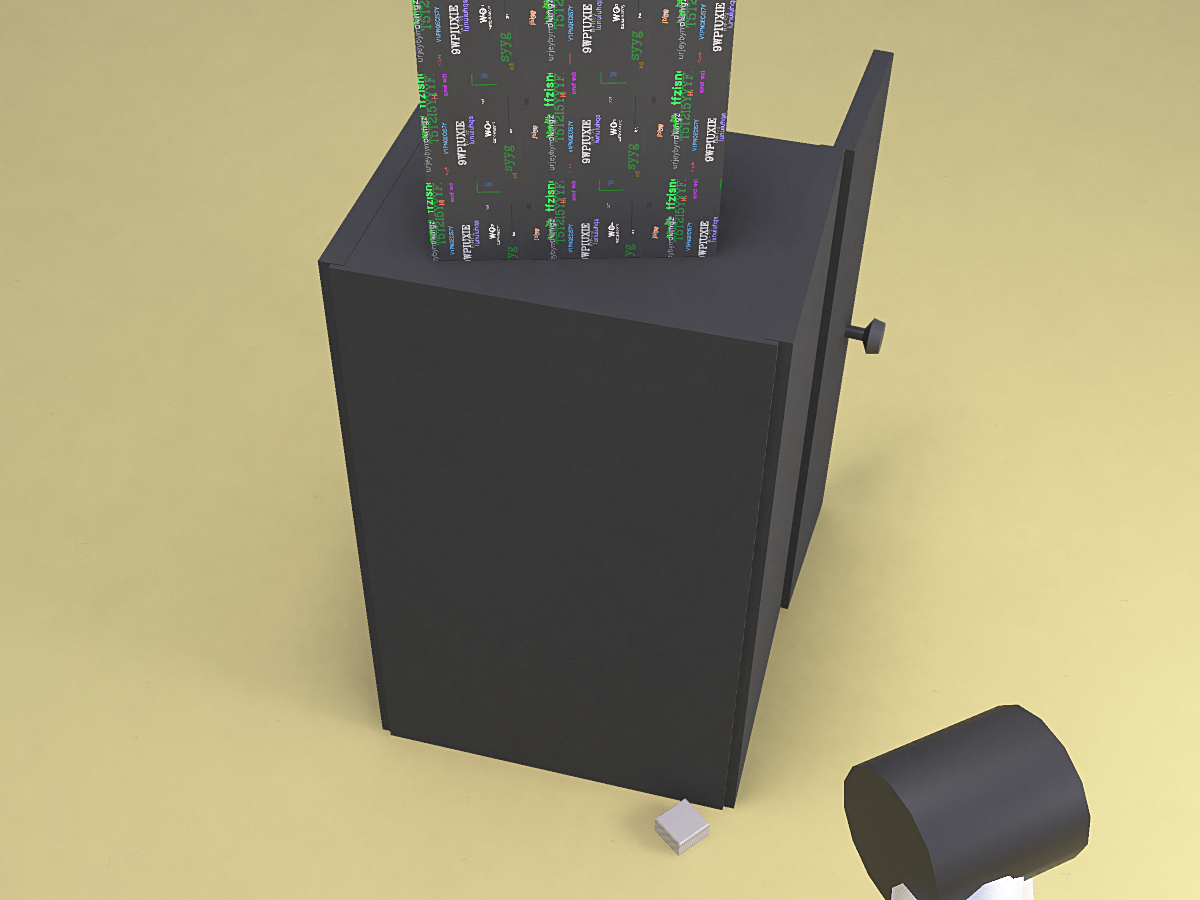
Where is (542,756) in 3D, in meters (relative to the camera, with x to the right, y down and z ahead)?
(-0.042, 0.225, 1.160)

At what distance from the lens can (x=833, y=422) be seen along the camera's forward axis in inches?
50.55

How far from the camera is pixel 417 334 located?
90.3 centimetres

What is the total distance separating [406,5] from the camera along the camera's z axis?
1997 mm

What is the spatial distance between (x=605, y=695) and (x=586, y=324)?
1.075 ft

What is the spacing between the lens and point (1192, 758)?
1186 millimetres

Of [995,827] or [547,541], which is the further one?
[547,541]

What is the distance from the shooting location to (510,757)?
1171mm

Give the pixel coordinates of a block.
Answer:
[681, 827]

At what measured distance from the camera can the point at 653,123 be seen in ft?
2.735

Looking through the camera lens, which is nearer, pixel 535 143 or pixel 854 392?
pixel 535 143

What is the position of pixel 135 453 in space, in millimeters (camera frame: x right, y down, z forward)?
(-414, 3, 1407)

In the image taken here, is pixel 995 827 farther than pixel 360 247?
No

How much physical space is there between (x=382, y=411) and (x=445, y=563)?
0.432ft

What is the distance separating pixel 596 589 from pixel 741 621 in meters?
0.095

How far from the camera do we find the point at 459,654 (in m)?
1.101

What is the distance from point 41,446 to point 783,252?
0.799 metres

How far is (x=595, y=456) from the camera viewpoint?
933 millimetres
